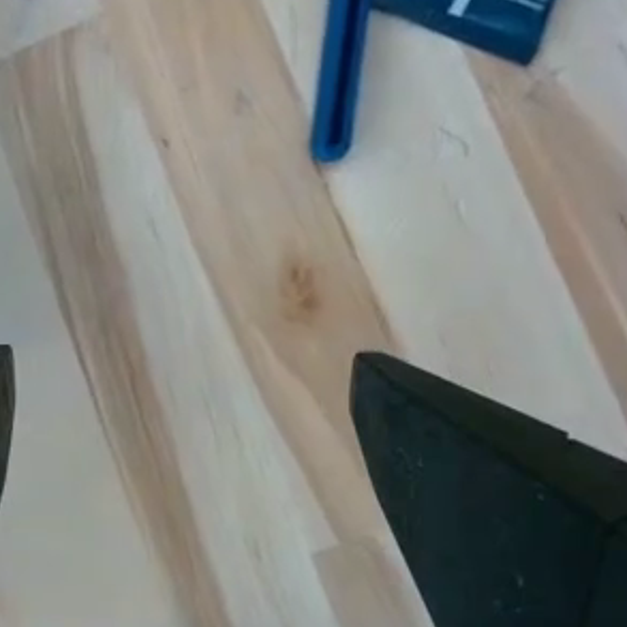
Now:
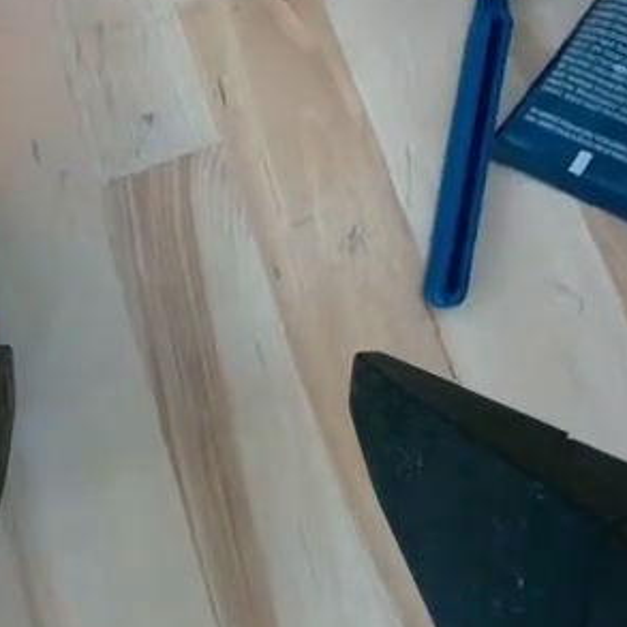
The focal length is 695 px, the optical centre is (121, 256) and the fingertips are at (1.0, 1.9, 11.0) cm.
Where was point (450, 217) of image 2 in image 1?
[331, 72]
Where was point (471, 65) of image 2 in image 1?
out of view
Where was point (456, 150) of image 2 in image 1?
[337, 2]
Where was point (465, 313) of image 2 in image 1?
[351, 165]
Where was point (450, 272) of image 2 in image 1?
[333, 127]
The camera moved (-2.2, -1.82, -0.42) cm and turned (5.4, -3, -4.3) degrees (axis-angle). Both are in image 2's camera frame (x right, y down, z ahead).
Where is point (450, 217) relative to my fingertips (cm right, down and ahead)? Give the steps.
Same point in image 1: (331, 72)
Lens distortion: small
With the camera's turn undone = (331, 72) rotated by (-5.4, 3, 4.3) degrees = (378, 155)
Parallax in x = 378 - 450 = -72 px
Pixels from centre = 378 - 121 = 257 px
Depth = (focal length * move right - pixels from centre * move ahead) / parallax = (695 * (-2.2) - 257 * (-0.42)) / (-72) = (-1529 - (-107.94)) / (-72) = -1421.06 / (-72) = 19.7 cm
Right of the camera = (x - centre x) * depth / focal length = (450 - 121) * 19.7 / 695 = 9.3 cm
Down from the camera = (y - centre y) * depth / focal length = (217 - 256) * 19.7 / 695 = -1.1 cm
From the fingertips = (right, down, depth) - fingertips = (9.3, -1.1, 19.7) - (1.0, 1.9, 11.0) = (8.3, -3.0, 8.7) cm
Would closing now pinch that exact spot? no
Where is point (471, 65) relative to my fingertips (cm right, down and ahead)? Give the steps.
Same point in image 1: out of view, so can't triangulate
Depth by eye ≈ 20.1 cm
Right of the camera = (x - centre x) * depth / focal length = (471 - 121) * 20.1 / 695 = 10.1 cm
Down from the camera = (y - centre y) * depth / focal length = (65 - 256) * 20.1 / 695 = -5.5 cm
From the fingertips = (right, down, depth) - fingertips = (10.1, -5.5, 20.1) - (1.0, 1.9, 11.0) = (9.1, -7.4, 9.1) cm
Would closing now pinch that exact spot? no
